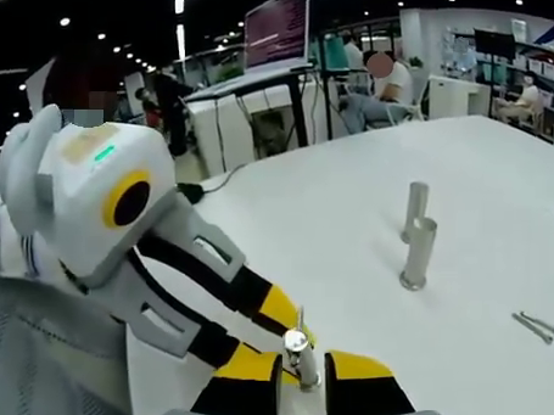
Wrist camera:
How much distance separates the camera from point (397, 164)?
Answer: 41.7 centimetres
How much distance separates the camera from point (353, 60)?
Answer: 158.7 centimetres
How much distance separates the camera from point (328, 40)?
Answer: 152.0 centimetres
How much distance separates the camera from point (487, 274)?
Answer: 18.6 centimetres
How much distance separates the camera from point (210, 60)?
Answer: 454.6 centimetres
